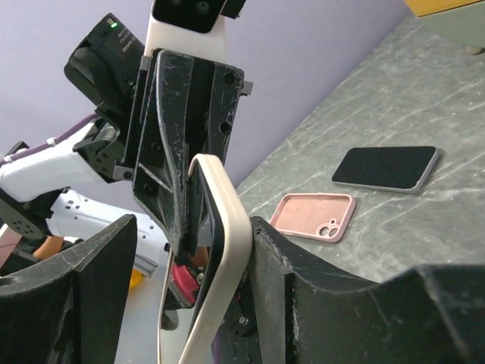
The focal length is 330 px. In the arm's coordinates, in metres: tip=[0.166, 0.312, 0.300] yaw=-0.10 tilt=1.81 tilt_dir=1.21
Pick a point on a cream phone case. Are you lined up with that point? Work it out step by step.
Cream phone case: at (238, 230)
Spot straight below the gripper: below the image
Error right in the image ≈ 0.021 m
Error up in the image ≈ -0.022 m (measured parallel to the ground, though from here the point appears above the landing spot)
Image right, in the arm's axes = (cos(yaw), sin(yaw)) = (cos(-0.10), sin(-0.10)) = (0.995, -0.100)
Image up, in the arm's axes = (-sin(yaw), cos(yaw)) = (0.100, 0.995)
Move = error right × image right + error up × image up = 0.021 × (0.995, -0.100) + (-0.022) × (0.100, 0.995) = (0.019, -0.024) m
Goal = tip + move = (0.166, 0.312) + (0.019, -0.024) = (0.185, 0.288) m
Length of the move = √(0.019² + (-0.024)²) = 0.031 m
Lined up (within 0.02 m)? 0.031 ≥ 0.02, so no
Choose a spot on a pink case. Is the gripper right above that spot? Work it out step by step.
Pink case: at (311, 215)
Spot straight below the gripper: below the image
Error right in the image ≈ -0.040 m
Error up in the image ≈ 0.307 m
Image right, in the arm's axes = (cos(yaw), sin(yaw)) = (cos(-0.10), sin(-0.10)) = (0.995, -0.100)
Image up, in the arm's axes = (-sin(yaw), cos(yaw)) = (0.100, 0.995)
Move = error right × image right + error up × image up = -0.040 × (0.995, -0.100) + 0.307 × (0.100, 0.995) = (-0.009, 0.309) m
Goal = tip + move = (0.166, 0.312) + (-0.009, 0.309) = (0.157, 0.621) m
Length of the move = √((-0.009)² + 0.309²) = 0.309 m
Lined up (within 0.02 m)? 0.309 ≥ 0.02, so no
